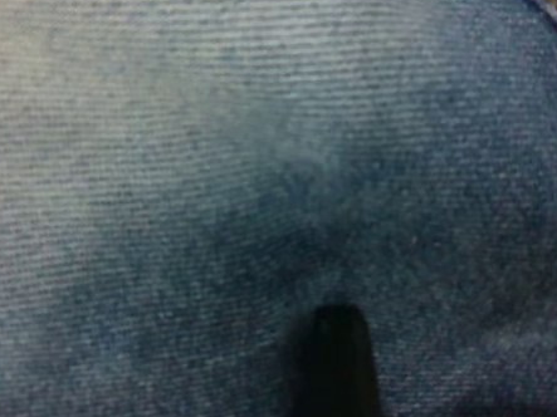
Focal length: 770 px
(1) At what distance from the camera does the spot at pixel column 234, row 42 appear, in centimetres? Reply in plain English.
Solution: I'd estimate 11.6 cm.
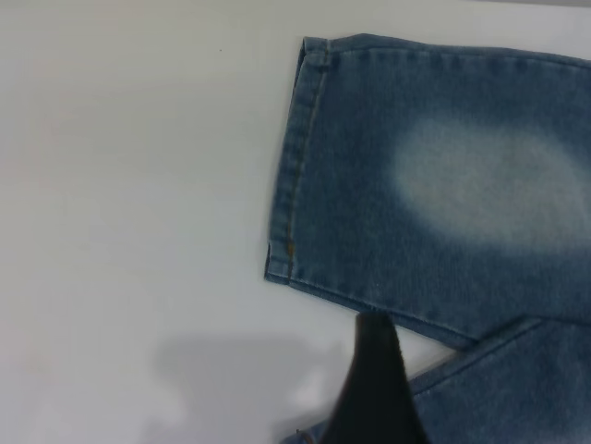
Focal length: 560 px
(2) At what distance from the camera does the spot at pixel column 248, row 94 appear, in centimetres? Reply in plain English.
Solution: I'd estimate 42.8 cm.
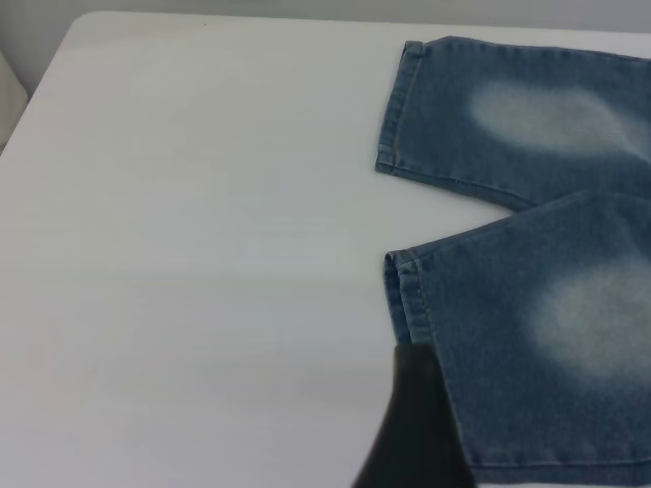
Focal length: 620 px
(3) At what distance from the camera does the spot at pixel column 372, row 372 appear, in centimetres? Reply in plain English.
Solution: I'd estimate 45.6 cm.
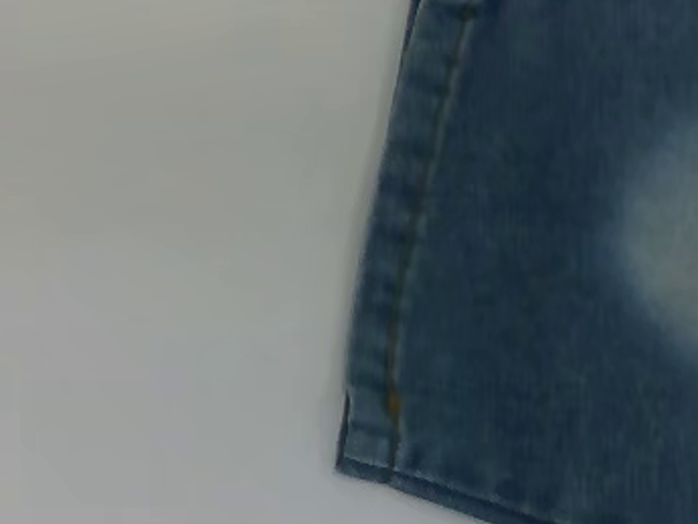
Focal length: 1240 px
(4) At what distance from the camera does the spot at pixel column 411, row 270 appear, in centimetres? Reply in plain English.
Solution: I'd estimate 40.9 cm.
